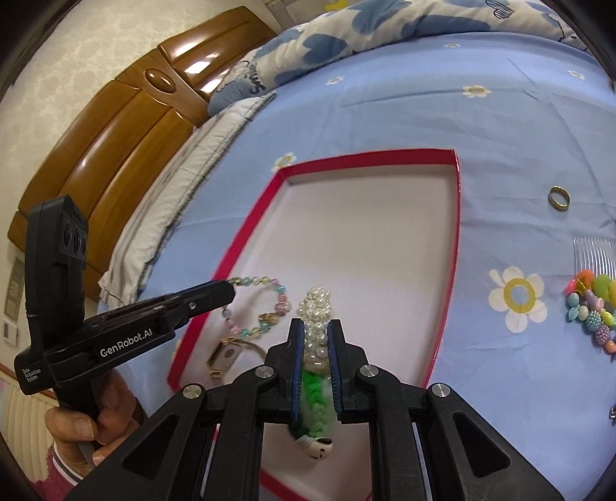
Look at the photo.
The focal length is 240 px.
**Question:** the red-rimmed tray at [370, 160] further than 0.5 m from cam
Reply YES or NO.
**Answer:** NO.

